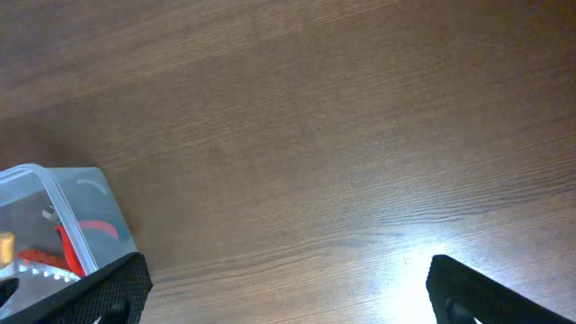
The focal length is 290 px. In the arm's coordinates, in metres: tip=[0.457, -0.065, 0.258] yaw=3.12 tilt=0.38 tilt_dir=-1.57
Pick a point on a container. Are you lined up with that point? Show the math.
Container: at (67, 193)
Going straight down, the gripper lands at: (288, 178)
Gap right in the image ≈ -0.216 m
Gap up in the image ≈ -0.007 m
Image right, in the arm's axes = (cos(yaw), sin(yaw)) = (cos(3.12), sin(3.12)) = (-1.000, 0.022)
Image up, in the arm's axes = (-sin(yaw), cos(yaw)) = (-0.022, -1.000)
Move = gap right × image right + gap up × image up = -0.216 × (-1.000, 0.022) + (-0.007) × (-0.022, -1.000) = (0.216, 0.002) m
New position = tip + move = (0.457, -0.065) + (0.216, 0.002) = (0.673, -0.063) m
Length of the move = √(0.216² + 0.002²) = 0.216 m
Lined up (within 0.02 m)? 0.216 ≥ 0.02, so no
